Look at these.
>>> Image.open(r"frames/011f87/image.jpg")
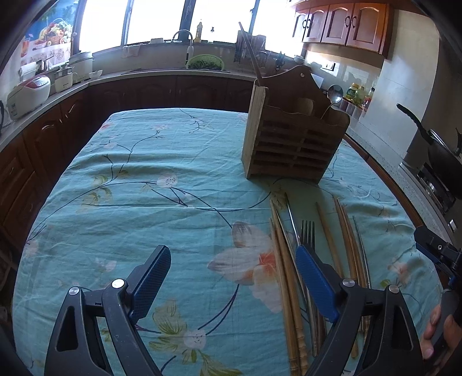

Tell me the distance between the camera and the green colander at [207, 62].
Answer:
1172 millimeters
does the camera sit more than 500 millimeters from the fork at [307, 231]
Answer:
no
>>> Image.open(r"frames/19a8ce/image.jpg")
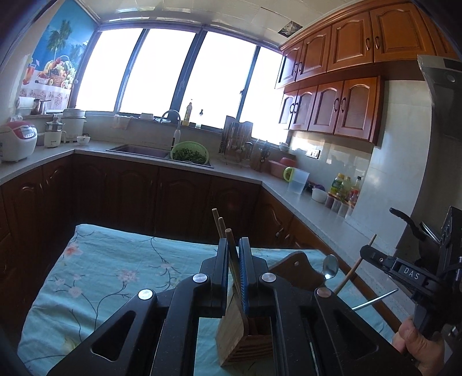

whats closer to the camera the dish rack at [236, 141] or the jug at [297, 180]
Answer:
the jug
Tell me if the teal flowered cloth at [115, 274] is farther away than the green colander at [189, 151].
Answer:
no
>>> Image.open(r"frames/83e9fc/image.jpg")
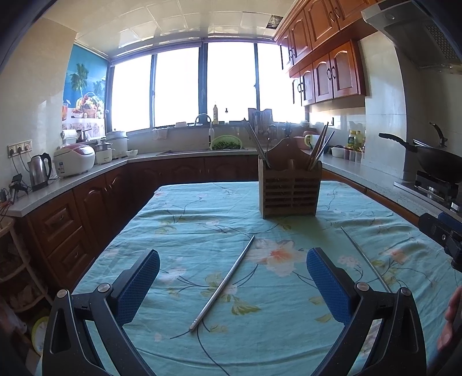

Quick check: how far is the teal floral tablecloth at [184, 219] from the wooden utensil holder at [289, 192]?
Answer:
273 millimeters
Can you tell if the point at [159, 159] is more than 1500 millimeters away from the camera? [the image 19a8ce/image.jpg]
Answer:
no
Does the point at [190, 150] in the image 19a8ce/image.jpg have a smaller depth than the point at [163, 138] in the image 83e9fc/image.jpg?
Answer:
yes
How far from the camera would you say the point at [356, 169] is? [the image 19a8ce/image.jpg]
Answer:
1100 millimeters
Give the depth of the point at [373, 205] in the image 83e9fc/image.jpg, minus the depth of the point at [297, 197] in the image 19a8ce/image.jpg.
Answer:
-573 millimeters
